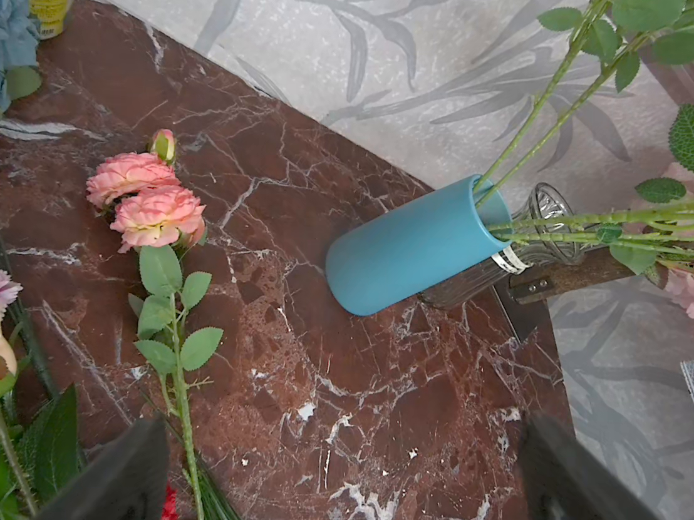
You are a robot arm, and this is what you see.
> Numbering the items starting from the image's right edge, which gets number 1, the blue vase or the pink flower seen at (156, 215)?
the blue vase
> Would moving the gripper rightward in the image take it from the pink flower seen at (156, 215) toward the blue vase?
yes
